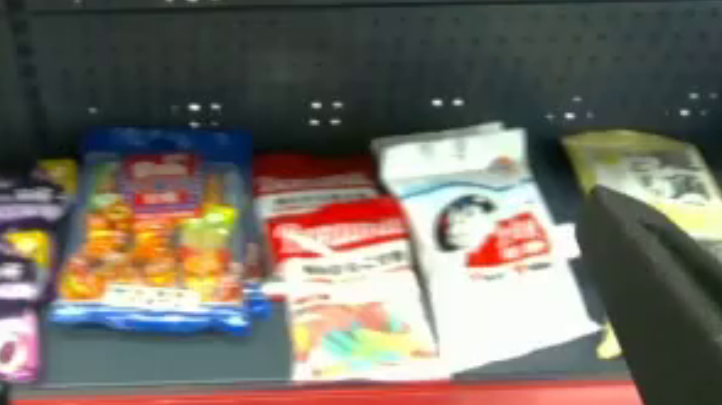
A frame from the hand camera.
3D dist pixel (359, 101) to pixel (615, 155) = 265 mm
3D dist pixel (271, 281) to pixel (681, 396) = 600 mm
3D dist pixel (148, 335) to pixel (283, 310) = 117 mm
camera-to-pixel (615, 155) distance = 875 mm
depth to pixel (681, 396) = 108 mm
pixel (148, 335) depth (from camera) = 646 mm
